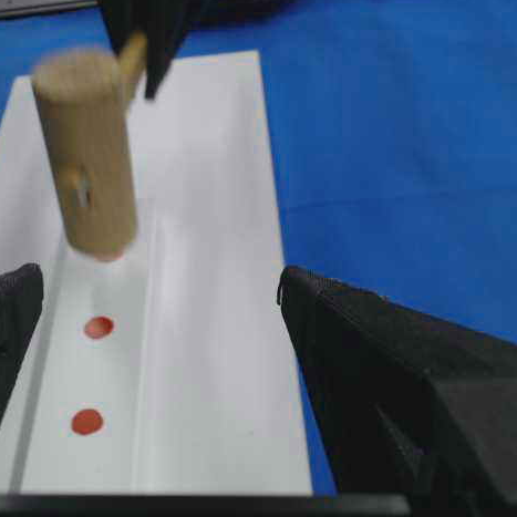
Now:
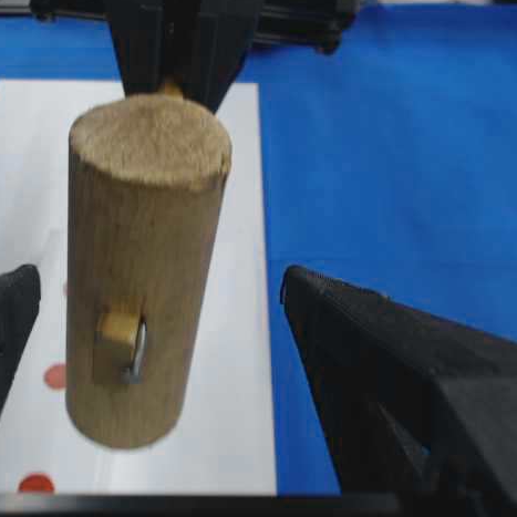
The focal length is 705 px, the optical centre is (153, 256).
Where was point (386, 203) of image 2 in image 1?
[387, 147]
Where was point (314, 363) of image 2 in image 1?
on the gripper
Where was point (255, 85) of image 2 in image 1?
[255, 52]
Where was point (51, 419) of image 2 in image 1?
[91, 369]
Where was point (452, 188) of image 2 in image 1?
[450, 126]
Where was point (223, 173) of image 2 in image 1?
moved
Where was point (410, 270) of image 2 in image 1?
[413, 206]
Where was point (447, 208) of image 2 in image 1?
[446, 145]
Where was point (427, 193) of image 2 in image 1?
[426, 133]
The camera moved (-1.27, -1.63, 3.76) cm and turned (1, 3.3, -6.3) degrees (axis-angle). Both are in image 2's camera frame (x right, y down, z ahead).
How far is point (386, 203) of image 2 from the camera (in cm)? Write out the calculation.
Same point in image 1: (387, 147)
Lens distortion: small
Corrected for the turn = (387, 147) rotated by (-1, -3.3, 6.3) degrees = (352, 185)
Shift in x = 352 − 386 = -34 px
Pixels from centre = 352 − 153 = 199 px
Depth = (focal length × move right − pixels from centre × move ahead) ÷ shift = (705 × (-1.27) − 199 × 3.76) ÷ (-34) = (-895.35 − 748.24) ÷ (-34) = -1643.59 ÷ (-34) = 48.3 cm
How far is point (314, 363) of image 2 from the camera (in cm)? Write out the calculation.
Same point in image 1: it moves with the camera, so can't triangulate
Depth by eye ≈ 14.3 cm
